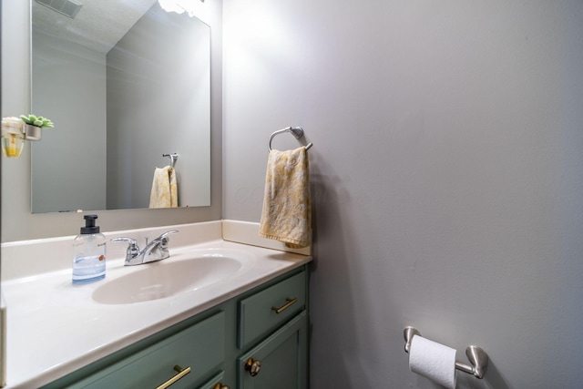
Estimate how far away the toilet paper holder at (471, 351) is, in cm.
72.2
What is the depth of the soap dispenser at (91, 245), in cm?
77.2
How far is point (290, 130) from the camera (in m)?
1.061
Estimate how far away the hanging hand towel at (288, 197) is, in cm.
98.9
